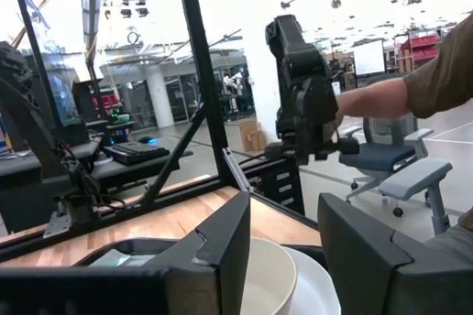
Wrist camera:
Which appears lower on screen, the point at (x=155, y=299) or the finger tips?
the point at (x=155, y=299)
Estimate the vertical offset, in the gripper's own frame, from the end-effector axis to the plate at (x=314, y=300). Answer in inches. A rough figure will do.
down by 9 in
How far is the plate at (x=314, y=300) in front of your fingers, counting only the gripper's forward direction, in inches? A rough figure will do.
about 7 in
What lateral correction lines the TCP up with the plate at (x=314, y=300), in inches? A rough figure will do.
right by 2 in
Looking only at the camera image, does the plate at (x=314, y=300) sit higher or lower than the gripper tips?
lower
